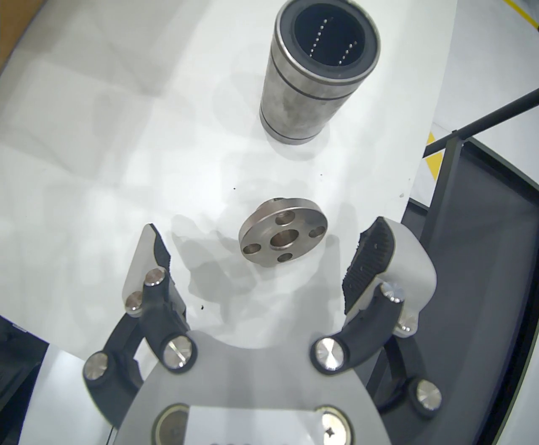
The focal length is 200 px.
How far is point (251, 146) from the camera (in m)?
0.15
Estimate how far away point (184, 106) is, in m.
0.15
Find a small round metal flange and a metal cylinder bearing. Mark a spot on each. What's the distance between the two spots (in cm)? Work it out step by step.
Small round metal flange: at (281, 239), depth ≈ 11.7 cm
Metal cylinder bearing: at (317, 70), depth ≈ 8.5 cm
Gap in the image plane ≈ 7.9 cm
Depth gap = 11.7 - 8.5 = 3.2 cm
Distance = √(gap in the image plane² + depth gap²) = √(7.9² + 3.2²) = 8.5 cm
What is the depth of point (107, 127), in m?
0.14
